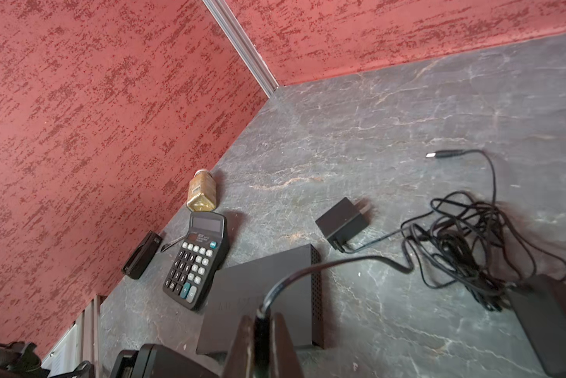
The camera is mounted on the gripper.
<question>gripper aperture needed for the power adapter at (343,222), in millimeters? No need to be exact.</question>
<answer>I'd estimate 49 mm.</answer>
